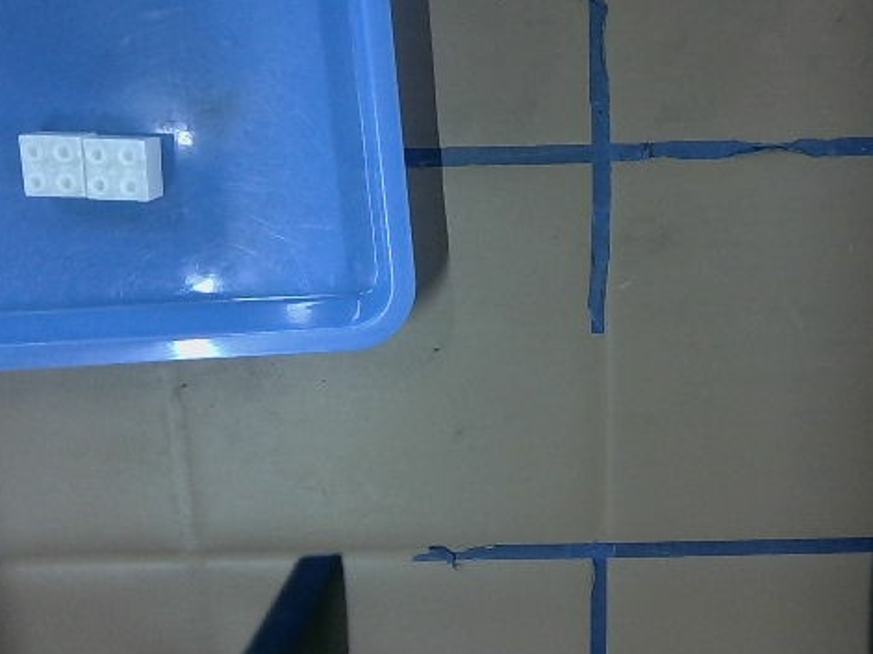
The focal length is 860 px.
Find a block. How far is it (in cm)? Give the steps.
Position in the image: (121, 165)
Edges: (122, 138), (122, 199)
Apparent size = 199 - 138 = 61 px
Physical size ~ 3.2 cm
Distance = focal length * physical size / apparent size = 860 * 3.2 / 61 = 45.1 cm
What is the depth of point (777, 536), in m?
0.519
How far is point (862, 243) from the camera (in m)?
0.476
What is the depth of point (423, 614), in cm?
53.3
